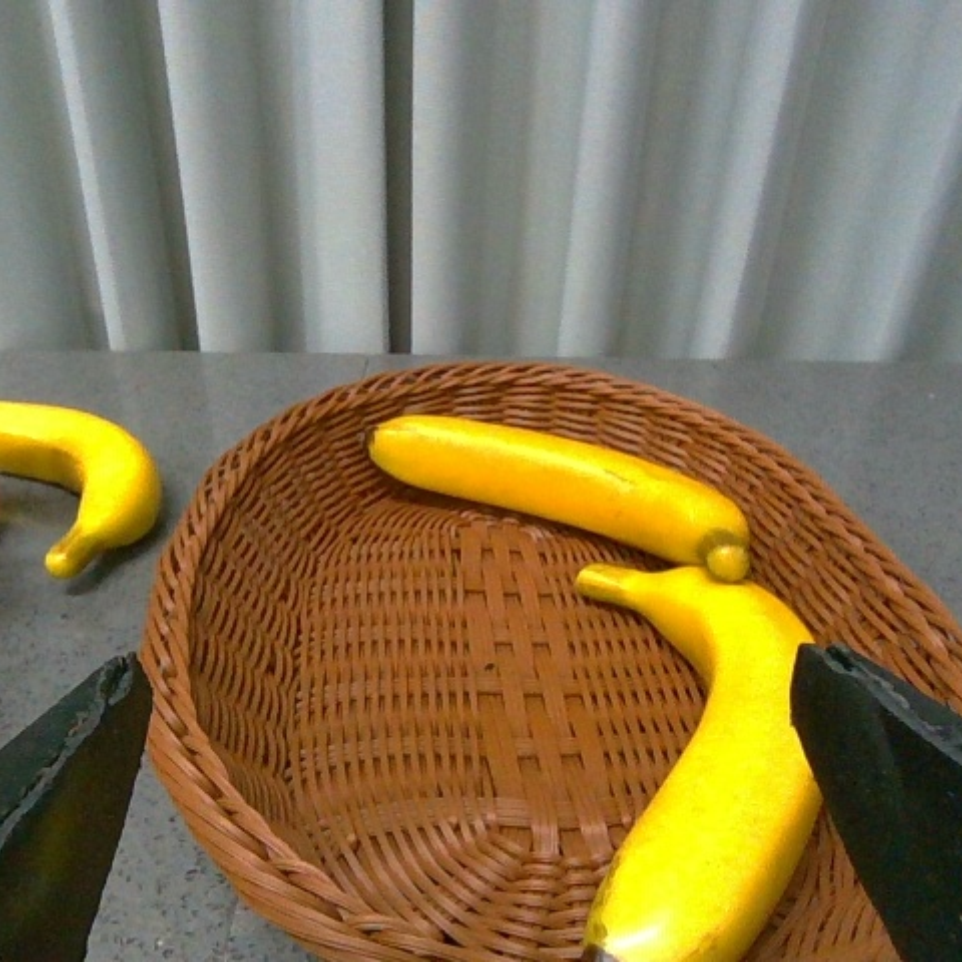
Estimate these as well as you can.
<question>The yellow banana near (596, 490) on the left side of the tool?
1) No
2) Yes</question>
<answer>1</answer>
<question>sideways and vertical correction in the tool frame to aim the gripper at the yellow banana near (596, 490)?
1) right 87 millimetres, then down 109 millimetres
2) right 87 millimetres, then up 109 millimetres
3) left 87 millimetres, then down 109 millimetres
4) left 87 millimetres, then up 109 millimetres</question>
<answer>1</answer>
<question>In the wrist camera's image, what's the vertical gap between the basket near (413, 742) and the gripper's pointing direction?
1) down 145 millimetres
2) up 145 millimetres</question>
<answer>1</answer>
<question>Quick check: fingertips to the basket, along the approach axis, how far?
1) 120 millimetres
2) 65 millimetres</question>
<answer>1</answer>
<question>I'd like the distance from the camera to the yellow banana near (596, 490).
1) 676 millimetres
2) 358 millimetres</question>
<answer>2</answer>
